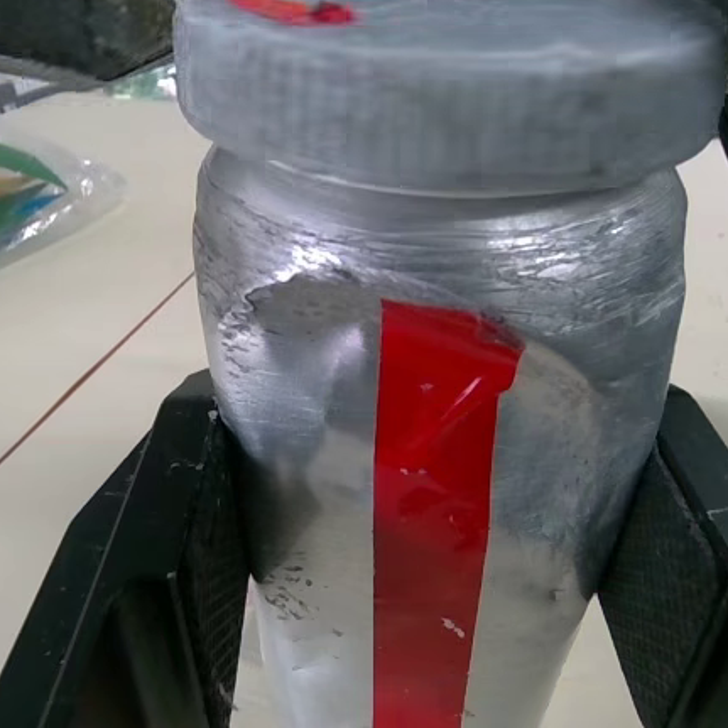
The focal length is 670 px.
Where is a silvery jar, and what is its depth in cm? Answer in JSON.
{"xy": [448, 424], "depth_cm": 5.9}
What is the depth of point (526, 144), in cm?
5.1
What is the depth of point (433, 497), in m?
0.063
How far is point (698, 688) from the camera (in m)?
0.062
